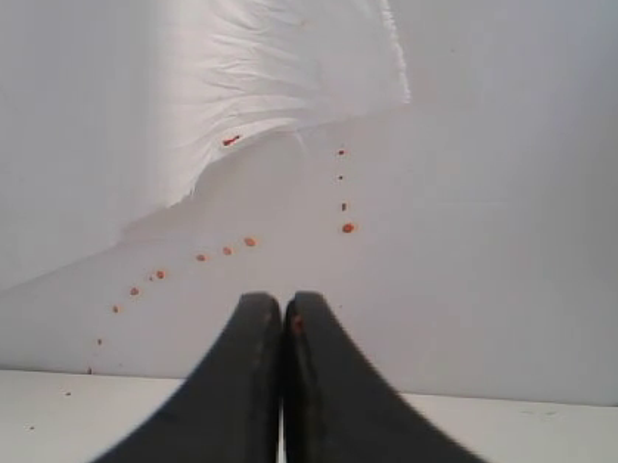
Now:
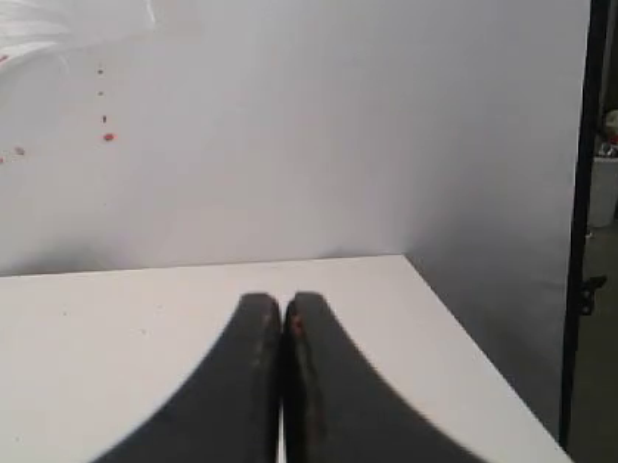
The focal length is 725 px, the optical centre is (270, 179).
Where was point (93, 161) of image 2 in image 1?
[330, 256]
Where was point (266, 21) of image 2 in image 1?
[558, 87]
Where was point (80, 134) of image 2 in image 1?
[316, 224]
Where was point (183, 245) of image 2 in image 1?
[436, 366]
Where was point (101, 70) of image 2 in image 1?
[342, 150]
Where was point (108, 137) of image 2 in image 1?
[347, 229]
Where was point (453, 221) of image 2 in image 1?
out of view
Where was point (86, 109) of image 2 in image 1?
[324, 195]
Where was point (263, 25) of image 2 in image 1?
[553, 93]
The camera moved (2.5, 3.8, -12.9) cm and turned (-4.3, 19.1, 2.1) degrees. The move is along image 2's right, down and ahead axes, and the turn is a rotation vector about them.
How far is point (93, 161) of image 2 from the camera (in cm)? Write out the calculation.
Match in image 1: (330, 256)
Lens distortion: small
Corrected for the turn = (330, 256) rotated by (4.3, -19.1, -2.1) degrees = (86, 204)
Parallax in y = 204 - 161 = 43 px
Pixels from centre = 204 - 179 = 25 px
Depth = (focal length · move down - pixels from centre · move ahead) / parallax = (725 · 3.8 - 25 · (-12.9)) / 43 = (2755 - (-322.5)) / 43 = 3077.5 / 43 = 71.6 cm
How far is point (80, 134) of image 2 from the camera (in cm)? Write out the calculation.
Match in image 1: (316, 224)
Lens distortion: small
Corrected for the turn = (316, 224) rotated by (4.3, -19.1, -2.1) degrees = (70, 172)
Parallax in y = 172 - 134 = 38 px
Pixels from centre = 172 - 179 = -7 px
Depth = (focal length · move down - pixels from centre · move ahead) / parallax = (725 · 3.8 - (-7) · (-12.9)) / 38 = (2755 - 90.3) / 38 = 2664.7 / 38 = 70.1 cm
